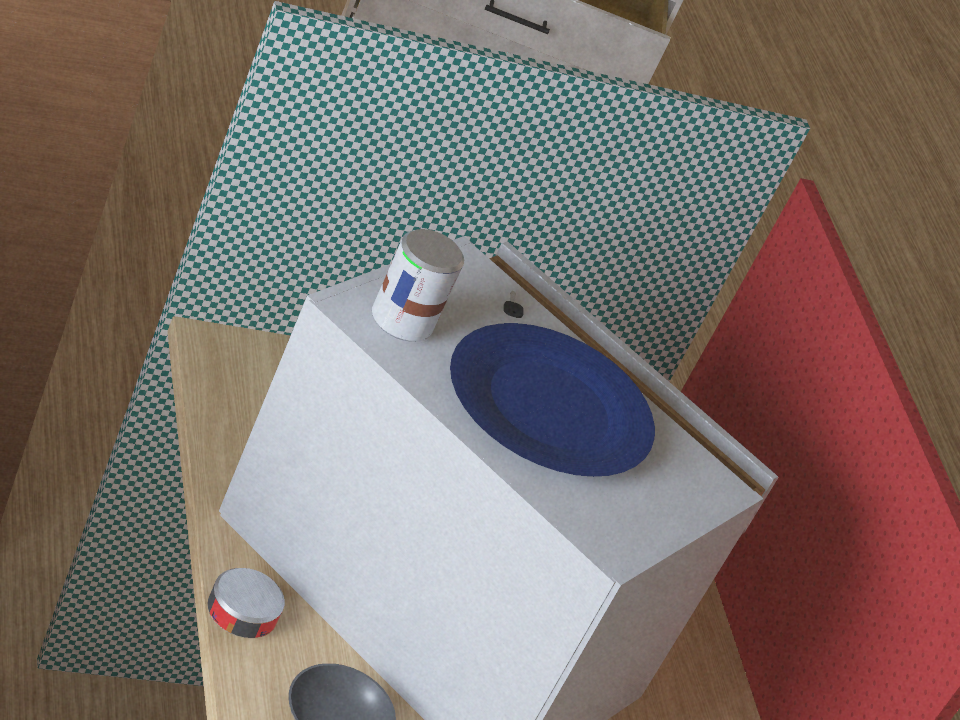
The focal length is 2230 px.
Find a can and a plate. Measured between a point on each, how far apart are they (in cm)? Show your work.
Can: at (245, 603), depth: about 256.0 cm
Plate: at (552, 399), depth: about 251.6 cm
Difference across the image: about 42.3 cm
Depth difference = 256.0 - 251.6 = 4.4 cm
Straight-line distance = sqrt(difference across the image^2 + depth difference^2) = sqrt(42.3^2 + 4.4^2) = 42.5 cm
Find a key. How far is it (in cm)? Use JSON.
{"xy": [513, 307], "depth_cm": 262.3}
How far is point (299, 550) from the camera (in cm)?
263.0
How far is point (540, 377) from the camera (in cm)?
253.9
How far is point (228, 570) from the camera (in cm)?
259.2
